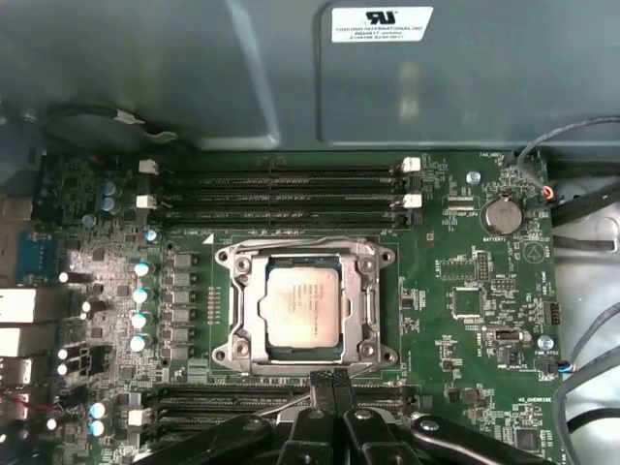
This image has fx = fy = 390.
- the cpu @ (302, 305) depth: 21 cm
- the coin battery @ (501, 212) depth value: 22 cm
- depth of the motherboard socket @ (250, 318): 21 cm
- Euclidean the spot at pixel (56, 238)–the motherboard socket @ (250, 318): 13 cm
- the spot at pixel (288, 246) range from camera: 22 cm
